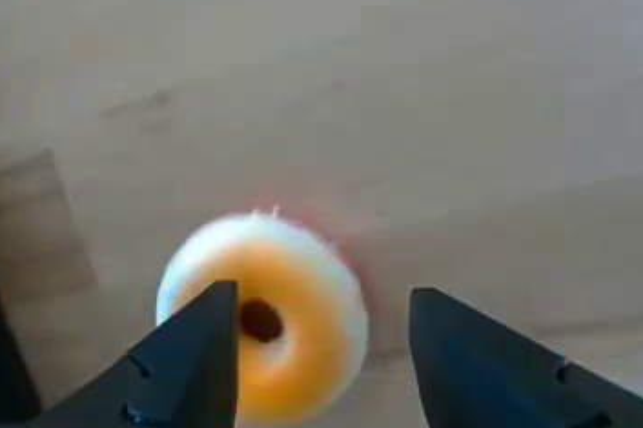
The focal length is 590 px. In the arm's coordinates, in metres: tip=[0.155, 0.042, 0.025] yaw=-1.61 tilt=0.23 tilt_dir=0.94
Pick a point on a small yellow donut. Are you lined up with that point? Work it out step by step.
Small yellow donut: pixel (255, 250)
Going straight down, the gripper lands at: (342, 277)
Gap right in the image: about -0.018 m
Gap up in the image: about 0.006 m
Image right, in the arm's axes = (cos(yaw), sin(yaw)) = (cos(-1.61), sin(-1.61)) = (-0.039, -0.999)
Image up, in the arm's axes = (-sin(yaw), cos(yaw)) = (0.999, -0.039)
Move = gap right * image right + gap up * image up = -0.018 * (-0.039, -0.999) + 0.006 * (0.999, -0.039) = (0.007, 0.018) m
New position = tip + move = (0.155, 0.042) + (0.007, 0.018) = (0.162, 0.060) m
Length of the move = sqrt(0.007^2 + 0.018^2) = 0.019 m
Lined up (within 0.02 m)? 0.019 < 0.02, so yes
